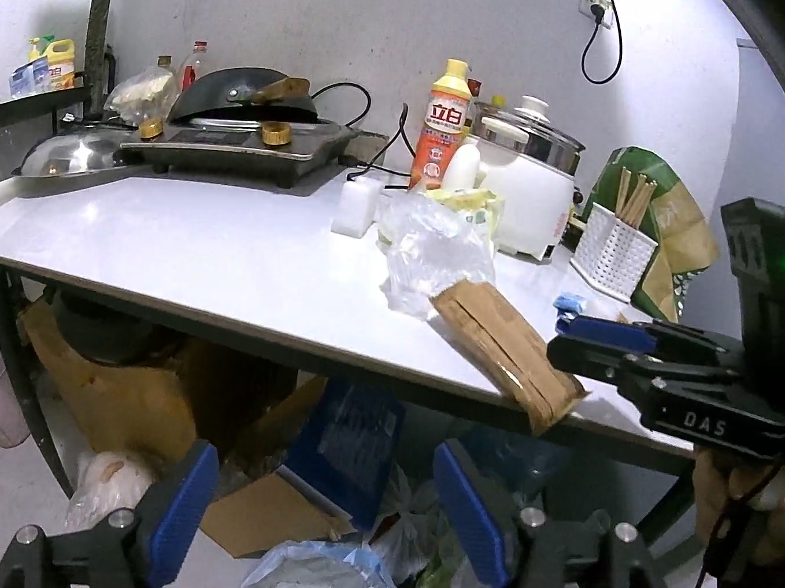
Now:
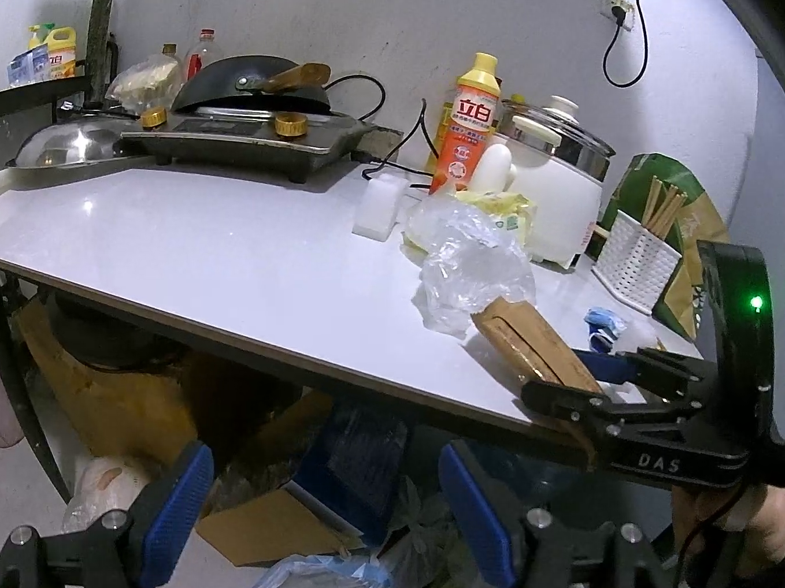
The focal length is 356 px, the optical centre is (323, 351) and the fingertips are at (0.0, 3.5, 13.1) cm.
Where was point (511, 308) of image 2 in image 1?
[469, 289]
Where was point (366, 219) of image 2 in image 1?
[343, 219]
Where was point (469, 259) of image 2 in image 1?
[429, 248]
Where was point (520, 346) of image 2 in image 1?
[469, 323]
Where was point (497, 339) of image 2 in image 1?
[449, 317]
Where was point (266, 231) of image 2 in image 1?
[254, 231]
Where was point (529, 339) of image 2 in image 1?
[479, 317]
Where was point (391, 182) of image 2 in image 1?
[364, 183]
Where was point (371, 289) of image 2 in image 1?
[350, 279]
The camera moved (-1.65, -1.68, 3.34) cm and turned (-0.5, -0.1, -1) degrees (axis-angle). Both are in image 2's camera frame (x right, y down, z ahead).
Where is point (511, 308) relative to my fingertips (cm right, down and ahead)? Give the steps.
Same point in image 1: (469, 289)
Lens distortion: too large to triangulate
Depth by eye ~ 20.9 cm
Right of the camera ~ 12.3 cm
Down from the camera ~ -2.9 cm
From the fingertips = (right, down, depth) - fingertips = (12.3, -2.9, 20.9) - (0.0, 3.5, 13.1) = (12.3, -6.4, 7.8) cm
Would closing now pinch that exact spot? no
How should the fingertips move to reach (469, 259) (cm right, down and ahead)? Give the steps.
Same point in image 1: (429, 248)
Lens distortion: too large to triangulate
Depth by eye ~ 22.1 cm
Right of the camera ~ 9.9 cm
Down from the camera ~ -6.3 cm
From the fingertips = (right, down, depth) - fingertips = (9.9, -6.3, 22.1) - (0.0, 3.5, 13.1) = (9.9, -9.8, 9.0) cm
Would closing now pinch that exact spot? no
